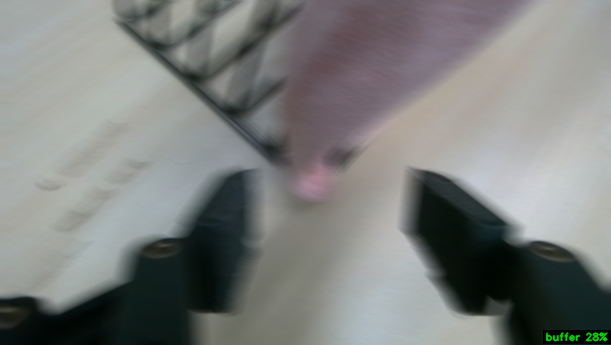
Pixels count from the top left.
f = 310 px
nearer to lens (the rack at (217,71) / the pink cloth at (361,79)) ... pink cloth
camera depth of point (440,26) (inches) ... 2.6
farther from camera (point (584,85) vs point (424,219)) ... point (584,85)
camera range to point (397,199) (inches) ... 7.0
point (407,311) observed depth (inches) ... 6.3
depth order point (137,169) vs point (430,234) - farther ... point (137,169)
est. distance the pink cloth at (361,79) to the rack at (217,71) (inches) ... 5.4
